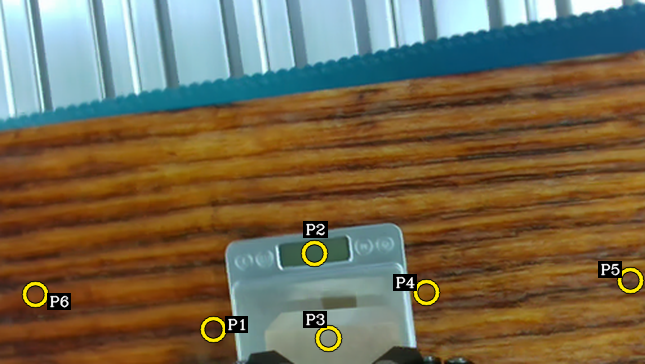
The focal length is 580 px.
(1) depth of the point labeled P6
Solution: The camera sees the point labeled P6 at a depth of 36 cm.
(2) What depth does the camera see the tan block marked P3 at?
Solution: In camera coordinates, the tan block marked P3 has a depth of 34 cm.
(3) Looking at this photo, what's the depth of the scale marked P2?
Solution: The range from the camera to the scale marked P2 is 34 cm.
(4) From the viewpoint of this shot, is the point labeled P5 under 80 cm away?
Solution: yes
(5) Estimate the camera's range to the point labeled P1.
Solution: The z-distance from the camera to the point labeled P1 is 35 cm.
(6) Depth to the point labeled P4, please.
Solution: Along the camera's viewing axis, the point labeled P4 is 35 cm out.
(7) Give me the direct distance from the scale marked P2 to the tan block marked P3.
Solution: The real-world distance between the scale marked P2 and the tan block marked P3 is approximately 5 cm.
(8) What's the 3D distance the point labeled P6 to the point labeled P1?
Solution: The real-world distance between the point labeled P6 and the point labeled P1 is approximately 11 cm.
